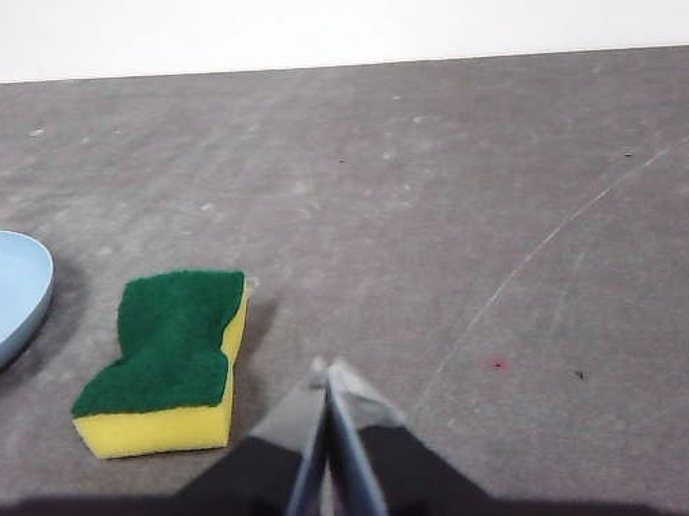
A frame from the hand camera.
[INFO] depth at pixel (484, 261): 374 mm
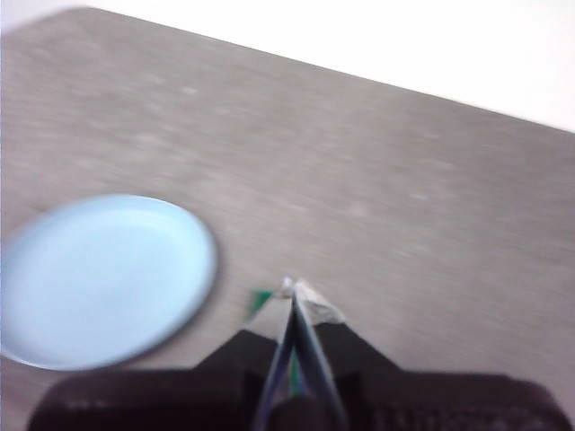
[INFO] depth at pixel (176, 322): 364 mm
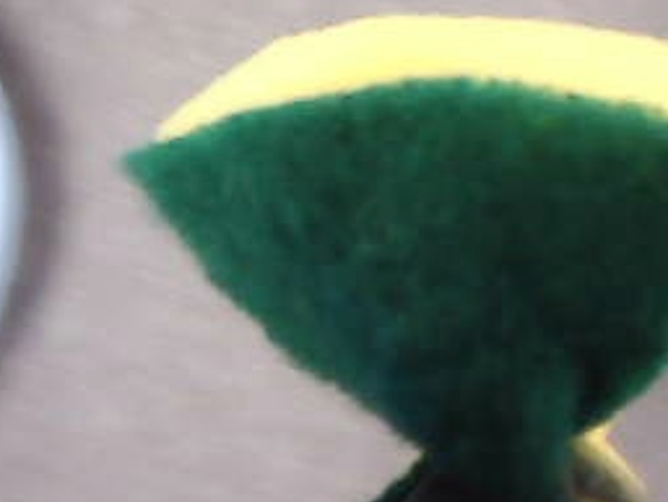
[INFO] depth at pixel (256, 256): 119 mm
